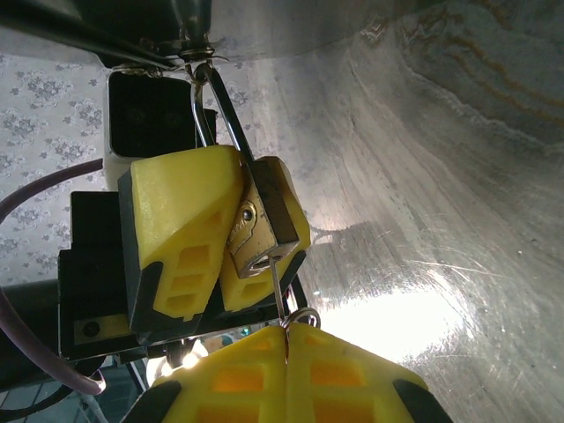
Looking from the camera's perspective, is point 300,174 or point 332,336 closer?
point 332,336

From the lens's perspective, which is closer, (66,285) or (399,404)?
(399,404)

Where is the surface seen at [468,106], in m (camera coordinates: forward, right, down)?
(0.071, 0.039, -0.022)

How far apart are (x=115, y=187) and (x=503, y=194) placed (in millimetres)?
169

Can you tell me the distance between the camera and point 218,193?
0.309 ft

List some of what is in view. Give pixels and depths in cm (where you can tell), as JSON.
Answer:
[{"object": "key ring", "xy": [305, 315]}, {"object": "small brass padlock", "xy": [262, 223], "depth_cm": 9.4}]

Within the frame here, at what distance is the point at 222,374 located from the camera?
0.07m

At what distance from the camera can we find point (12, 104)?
0.59 metres

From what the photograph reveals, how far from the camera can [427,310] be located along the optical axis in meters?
0.10

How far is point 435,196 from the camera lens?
0.293 ft

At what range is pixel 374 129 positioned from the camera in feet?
0.39

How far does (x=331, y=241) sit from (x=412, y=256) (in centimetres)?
10.3

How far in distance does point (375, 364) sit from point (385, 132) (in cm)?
7.2

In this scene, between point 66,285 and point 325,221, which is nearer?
point 66,285

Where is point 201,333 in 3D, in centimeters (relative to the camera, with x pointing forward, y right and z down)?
(14.5, -3.4, 5.1)

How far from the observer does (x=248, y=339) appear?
3.21 inches

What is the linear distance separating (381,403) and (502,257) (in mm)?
38

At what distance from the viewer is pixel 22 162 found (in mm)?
641
